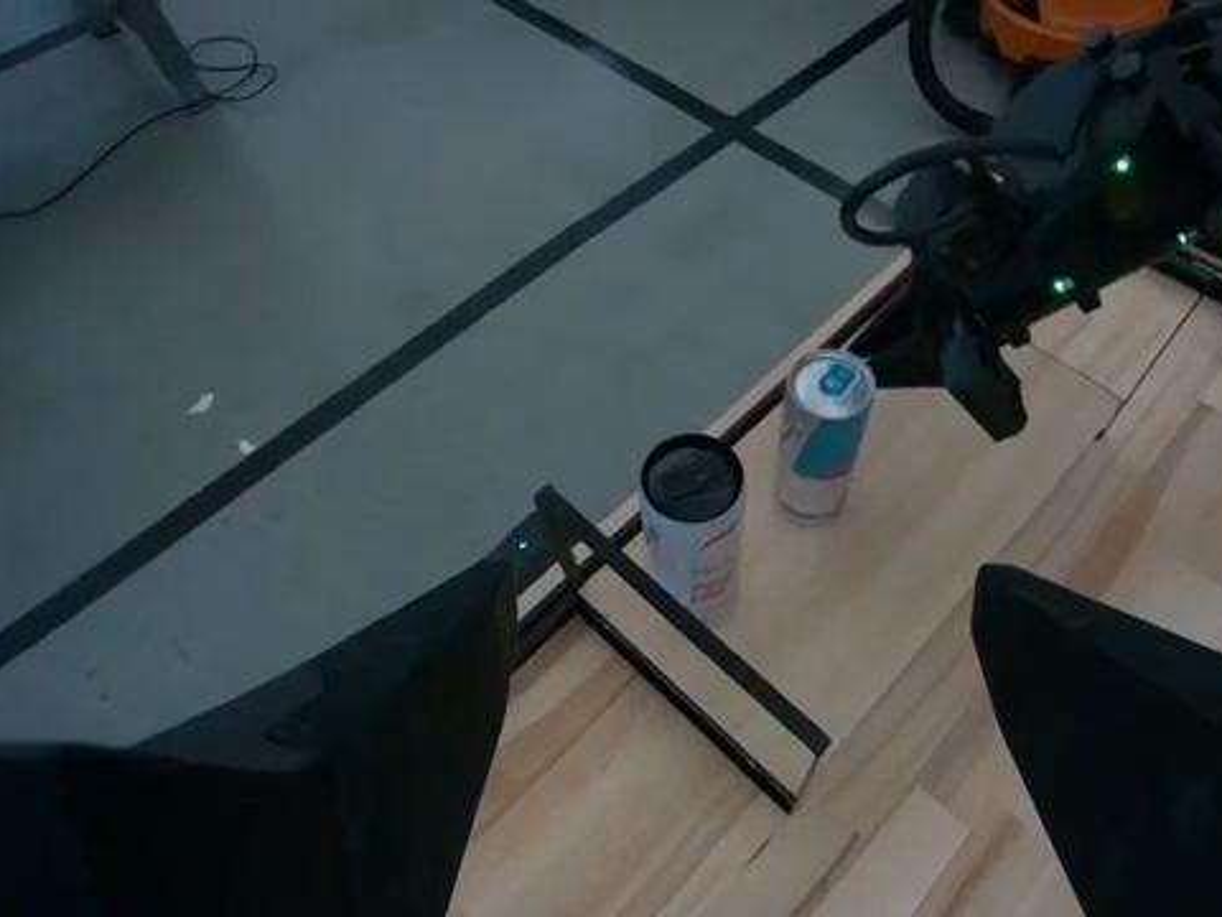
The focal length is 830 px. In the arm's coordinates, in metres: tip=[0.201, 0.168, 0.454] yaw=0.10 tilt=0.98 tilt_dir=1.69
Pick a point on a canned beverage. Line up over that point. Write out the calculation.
Canned beverage: at (831, 380)
Going straight down, the gripper lands: below the picture
Error right in the picture ≈ 0.064 m
Error up in the picture ≈ 0.281 m
Picture right, in the arm's axes = (cos(yaw), sin(yaw)) = (cos(0.10), sin(0.10)) = (0.995, 0.100)
Picture up, in the arm's axes = (-sin(yaw), cos(yaw)) = (-0.100, 0.995)
Move = error right * picture right + error up * picture up = 0.064 * (0.995, 0.100) + 0.281 * (-0.100, 0.995) = (0.036, 0.286) m
Target = tip + move = (0.201, 0.168) + (0.036, 0.286) = (0.237, 0.454) m
Distance to move = sqrt(0.036^2 + 0.286^2) = 0.288 m
Lined up before moving (within 0.02 m)? 0.288 >= 0.02, so no
